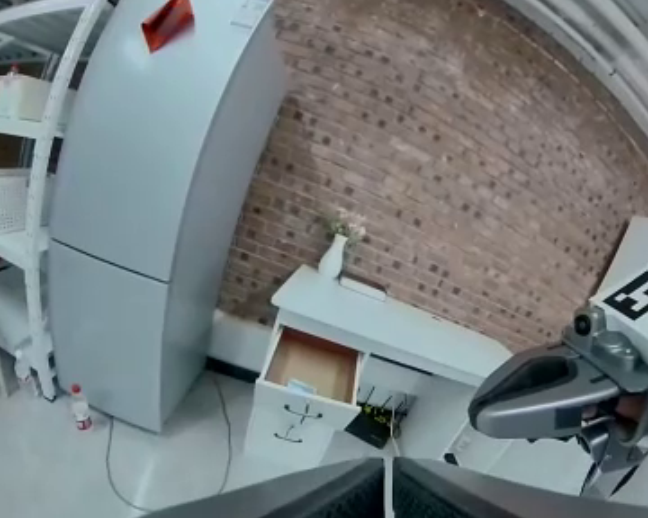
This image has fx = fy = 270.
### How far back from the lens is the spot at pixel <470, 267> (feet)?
5.0

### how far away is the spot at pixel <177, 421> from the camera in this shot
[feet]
3.9

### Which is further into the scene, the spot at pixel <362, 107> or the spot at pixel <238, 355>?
spot at pixel <238, 355>

